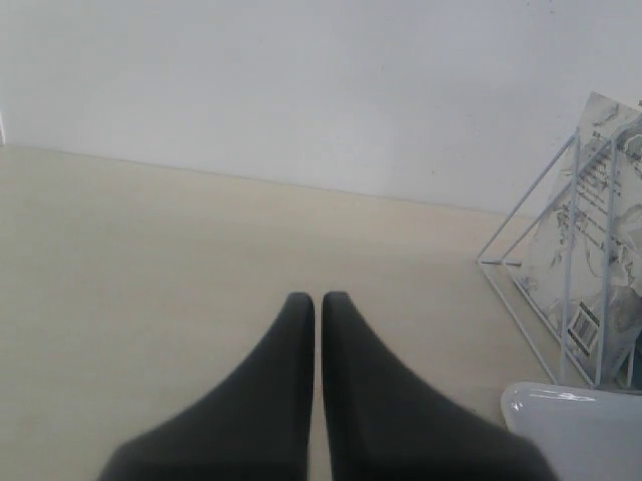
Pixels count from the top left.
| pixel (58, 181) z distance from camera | 0.62 metres |
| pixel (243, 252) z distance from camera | 0.53 metres |
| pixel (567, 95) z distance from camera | 0.64 metres |
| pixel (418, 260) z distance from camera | 0.57 metres |
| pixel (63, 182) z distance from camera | 0.62 metres |
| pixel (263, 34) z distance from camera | 0.61 metres |
